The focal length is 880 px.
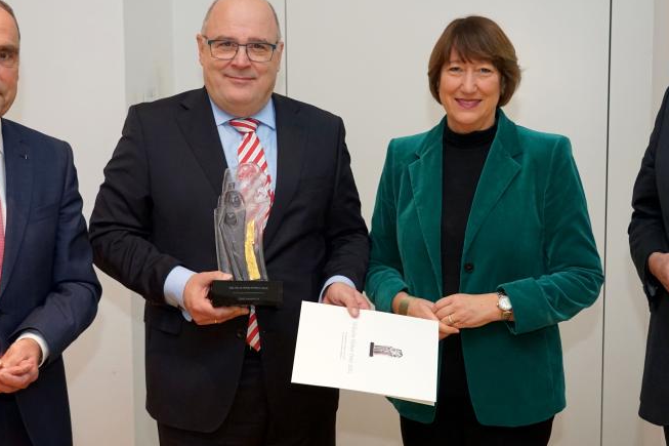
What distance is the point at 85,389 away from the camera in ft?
11.5

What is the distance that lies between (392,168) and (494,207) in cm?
35

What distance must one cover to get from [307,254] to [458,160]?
0.49 m

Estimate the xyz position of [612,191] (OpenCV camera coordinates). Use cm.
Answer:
(115, -13, 365)

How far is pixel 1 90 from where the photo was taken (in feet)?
7.06

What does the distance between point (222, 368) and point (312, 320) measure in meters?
0.28

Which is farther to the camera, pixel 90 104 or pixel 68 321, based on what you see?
pixel 90 104

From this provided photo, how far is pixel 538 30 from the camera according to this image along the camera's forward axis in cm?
365

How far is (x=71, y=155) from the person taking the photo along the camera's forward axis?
93.7 inches

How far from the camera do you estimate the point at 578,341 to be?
3715mm

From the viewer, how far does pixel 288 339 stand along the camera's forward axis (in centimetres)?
227

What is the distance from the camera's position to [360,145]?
3.85 metres

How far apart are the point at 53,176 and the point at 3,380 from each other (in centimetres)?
55

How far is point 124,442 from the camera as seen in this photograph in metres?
3.51

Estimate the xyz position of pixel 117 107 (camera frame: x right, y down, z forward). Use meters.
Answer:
(-0.83, -0.44, 3.37)

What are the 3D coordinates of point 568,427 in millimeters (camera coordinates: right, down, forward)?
(1000, 873, 3756)

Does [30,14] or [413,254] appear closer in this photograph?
[413,254]

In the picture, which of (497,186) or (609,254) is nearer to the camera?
(497,186)

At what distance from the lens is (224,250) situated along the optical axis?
218cm

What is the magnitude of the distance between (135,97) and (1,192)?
1336 millimetres

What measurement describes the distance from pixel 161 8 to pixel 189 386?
6.62 feet
